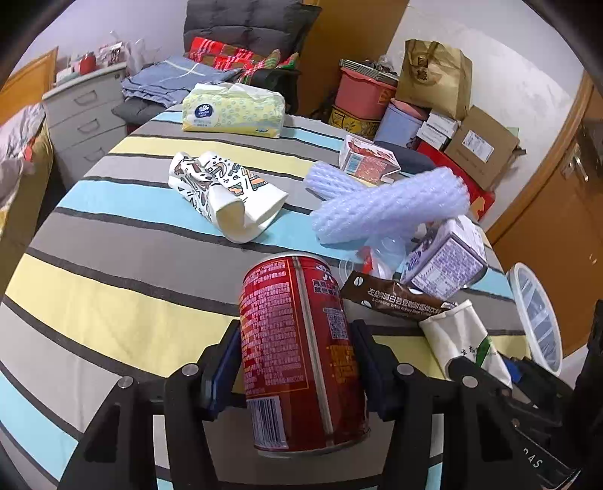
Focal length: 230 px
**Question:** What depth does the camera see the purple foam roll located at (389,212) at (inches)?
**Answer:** 5.1 inches.

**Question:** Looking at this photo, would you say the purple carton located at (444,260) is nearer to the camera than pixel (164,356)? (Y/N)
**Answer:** N.

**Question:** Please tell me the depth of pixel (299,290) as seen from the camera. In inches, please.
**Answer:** 3.7 inches.

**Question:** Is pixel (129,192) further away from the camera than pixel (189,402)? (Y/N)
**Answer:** Y.

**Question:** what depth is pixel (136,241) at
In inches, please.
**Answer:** 5.2 inches.

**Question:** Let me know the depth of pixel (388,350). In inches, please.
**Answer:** 3.5 inches.

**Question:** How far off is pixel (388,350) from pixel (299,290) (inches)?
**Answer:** 1.8 inches.

